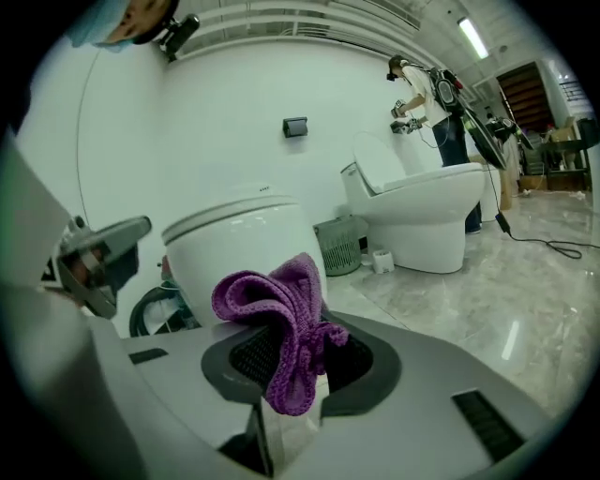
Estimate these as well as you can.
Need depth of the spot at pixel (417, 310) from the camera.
14.0 in
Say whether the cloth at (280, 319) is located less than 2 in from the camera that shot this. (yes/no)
no
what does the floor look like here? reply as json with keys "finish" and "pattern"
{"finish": "shiny", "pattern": "marbled"}
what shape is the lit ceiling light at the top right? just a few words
long, thin strip
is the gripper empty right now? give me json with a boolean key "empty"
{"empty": false}
